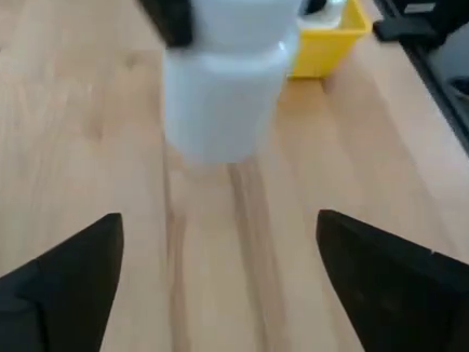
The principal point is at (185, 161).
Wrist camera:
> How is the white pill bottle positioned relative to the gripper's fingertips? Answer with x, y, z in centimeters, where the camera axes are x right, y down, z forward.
(0.0, -4.1, -2.1)
